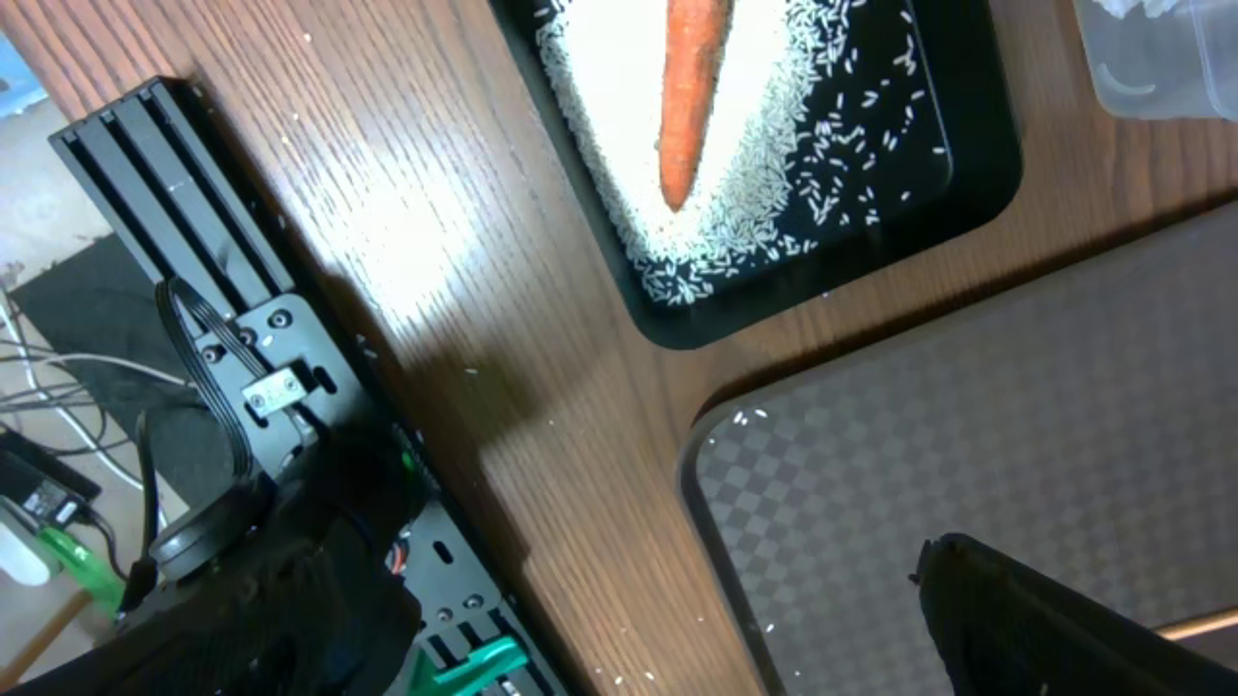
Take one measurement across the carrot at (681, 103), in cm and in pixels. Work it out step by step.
Physical span ~ 2.2 cm
Edges: (662, 102), (710, 105)
Span in the image = sqrt((710 - 662)**2 + (105 - 102)**2) = 48 px
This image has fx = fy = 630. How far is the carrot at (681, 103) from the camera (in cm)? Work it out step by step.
Distance from the camera = focal length * physical span / span in the image = 630 * 2.2 / 48 = 28.9 cm
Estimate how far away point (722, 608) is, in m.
0.391
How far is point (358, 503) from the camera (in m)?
0.297
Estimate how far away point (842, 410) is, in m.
0.350
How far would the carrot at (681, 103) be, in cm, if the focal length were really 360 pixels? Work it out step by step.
Distance from the camera = focal length * physical span / span in the image = 360 * 2.2 / 48 = 16.5 cm
